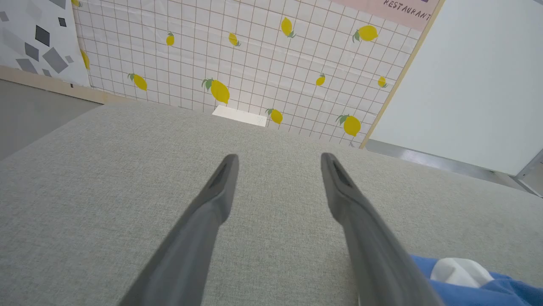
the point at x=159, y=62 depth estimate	32.8 inches
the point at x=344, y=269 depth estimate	7.7 inches
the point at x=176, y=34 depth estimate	30.3 inches
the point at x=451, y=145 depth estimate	45.4 inches
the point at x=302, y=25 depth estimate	28.6 inches
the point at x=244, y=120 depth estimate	33.8 inches
